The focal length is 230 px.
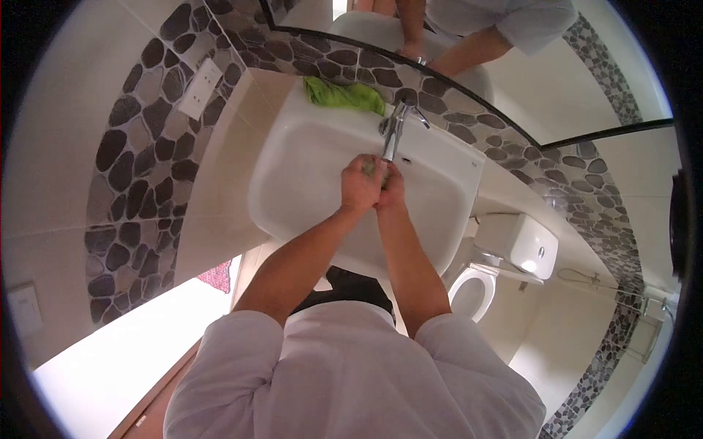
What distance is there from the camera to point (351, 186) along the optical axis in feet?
1.353

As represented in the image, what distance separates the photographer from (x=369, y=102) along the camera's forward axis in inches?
16.26

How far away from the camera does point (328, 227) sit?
41.1cm

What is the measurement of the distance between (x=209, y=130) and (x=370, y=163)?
0.378 m

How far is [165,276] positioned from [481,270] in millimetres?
1321

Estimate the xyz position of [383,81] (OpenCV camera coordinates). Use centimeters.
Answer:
(7.8, -26.9, 35.9)

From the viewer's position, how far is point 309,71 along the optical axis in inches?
15.10

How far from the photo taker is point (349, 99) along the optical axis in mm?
412

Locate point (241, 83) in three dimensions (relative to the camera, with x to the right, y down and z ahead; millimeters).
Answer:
(-259, -359, 449)

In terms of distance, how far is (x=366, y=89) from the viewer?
0.389m

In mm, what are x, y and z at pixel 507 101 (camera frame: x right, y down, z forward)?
(1397, -1039, 1311)

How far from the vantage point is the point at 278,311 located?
1.075 ft

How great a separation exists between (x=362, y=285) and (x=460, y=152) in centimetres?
62.6

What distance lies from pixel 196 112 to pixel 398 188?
0.453m

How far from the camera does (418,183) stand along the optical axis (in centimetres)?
49.6

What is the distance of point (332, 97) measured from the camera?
415mm

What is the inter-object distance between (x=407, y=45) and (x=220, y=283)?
153.3 centimetres

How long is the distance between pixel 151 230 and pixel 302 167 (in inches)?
14.14
